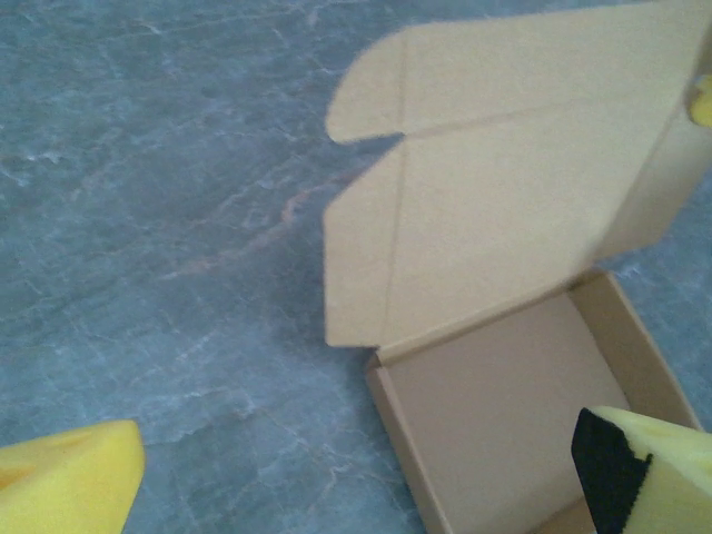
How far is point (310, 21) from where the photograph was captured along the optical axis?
1.308ft

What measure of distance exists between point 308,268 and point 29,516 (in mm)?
257

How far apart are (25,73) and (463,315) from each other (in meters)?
0.357

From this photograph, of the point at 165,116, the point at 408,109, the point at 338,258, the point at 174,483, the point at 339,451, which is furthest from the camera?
the point at 165,116

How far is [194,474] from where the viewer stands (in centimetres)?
25.6

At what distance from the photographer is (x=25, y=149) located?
0.295m

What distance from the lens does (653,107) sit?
0.244 meters

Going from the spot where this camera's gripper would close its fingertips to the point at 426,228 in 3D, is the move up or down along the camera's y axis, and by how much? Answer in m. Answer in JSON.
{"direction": "up", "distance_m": 0.055}

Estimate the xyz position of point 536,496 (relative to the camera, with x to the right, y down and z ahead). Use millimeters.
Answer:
(130, 159, 302)

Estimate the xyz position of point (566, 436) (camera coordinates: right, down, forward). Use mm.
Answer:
(161, 125, 323)

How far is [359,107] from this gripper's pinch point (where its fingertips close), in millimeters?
122

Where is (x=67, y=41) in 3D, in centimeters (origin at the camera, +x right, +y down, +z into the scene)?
(-21.6, -17.2, 33.0)

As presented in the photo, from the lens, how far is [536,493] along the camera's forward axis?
0.303 meters

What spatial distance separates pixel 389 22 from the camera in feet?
1.390

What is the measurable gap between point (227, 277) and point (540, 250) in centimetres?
21.2

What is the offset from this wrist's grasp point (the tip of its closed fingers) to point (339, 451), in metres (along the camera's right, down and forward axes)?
(-0.008, 0.083, 0.188)

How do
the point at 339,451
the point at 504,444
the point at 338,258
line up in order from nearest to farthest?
the point at 338,258, the point at 339,451, the point at 504,444

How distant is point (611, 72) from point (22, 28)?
15.68 inches

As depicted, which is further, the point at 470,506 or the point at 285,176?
the point at 285,176

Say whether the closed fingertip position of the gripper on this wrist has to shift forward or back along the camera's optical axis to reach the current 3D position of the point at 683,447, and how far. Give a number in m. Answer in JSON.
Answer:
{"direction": "back", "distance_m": 0.023}

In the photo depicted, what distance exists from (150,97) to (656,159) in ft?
1.175

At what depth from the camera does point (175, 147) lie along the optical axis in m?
0.323

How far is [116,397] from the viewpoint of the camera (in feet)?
0.852

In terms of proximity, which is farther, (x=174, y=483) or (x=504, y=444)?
(x=504, y=444)

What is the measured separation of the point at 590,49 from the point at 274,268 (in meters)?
0.223

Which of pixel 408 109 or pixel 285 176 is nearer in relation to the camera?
pixel 408 109

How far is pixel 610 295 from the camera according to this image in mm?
337
